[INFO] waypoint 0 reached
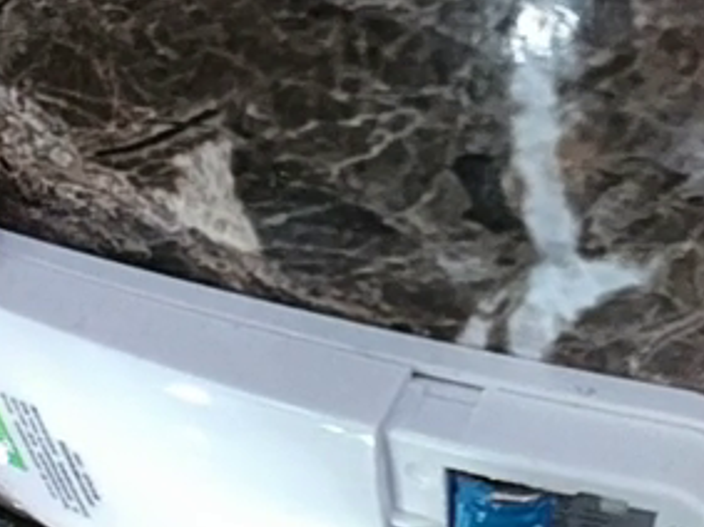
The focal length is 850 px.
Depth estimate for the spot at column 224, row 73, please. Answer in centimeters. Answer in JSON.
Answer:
{"answer_cm": 8.4}
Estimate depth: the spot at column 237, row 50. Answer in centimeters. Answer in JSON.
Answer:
{"answer_cm": 8.1}
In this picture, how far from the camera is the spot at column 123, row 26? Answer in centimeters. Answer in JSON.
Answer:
{"answer_cm": 8.6}
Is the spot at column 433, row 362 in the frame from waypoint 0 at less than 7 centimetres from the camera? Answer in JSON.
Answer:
{"answer": false}
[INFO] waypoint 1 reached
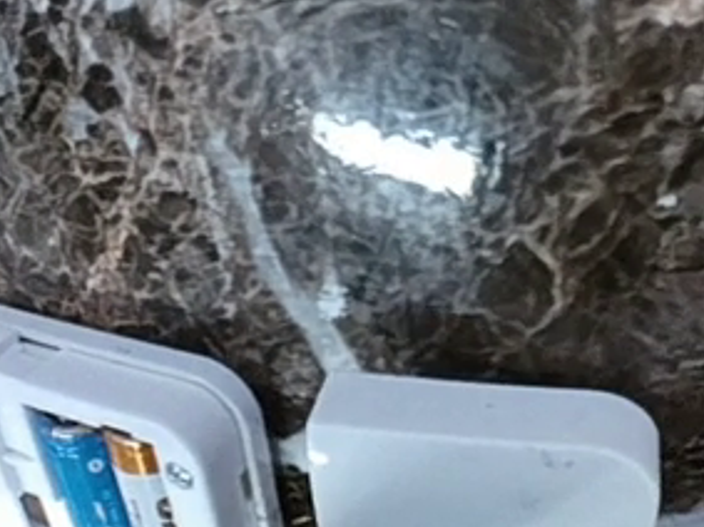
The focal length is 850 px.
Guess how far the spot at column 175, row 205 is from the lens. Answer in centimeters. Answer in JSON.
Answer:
{"answer_cm": 9.9}
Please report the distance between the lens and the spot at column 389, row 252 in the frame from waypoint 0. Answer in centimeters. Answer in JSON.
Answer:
{"answer_cm": 8.8}
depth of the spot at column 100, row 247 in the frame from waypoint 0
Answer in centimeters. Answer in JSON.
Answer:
{"answer_cm": 11.1}
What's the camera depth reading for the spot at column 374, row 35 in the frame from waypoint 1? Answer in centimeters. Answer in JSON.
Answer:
{"answer_cm": 8.0}
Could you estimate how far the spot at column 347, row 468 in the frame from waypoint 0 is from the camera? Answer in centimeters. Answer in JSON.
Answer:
{"answer_cm": 8.8}
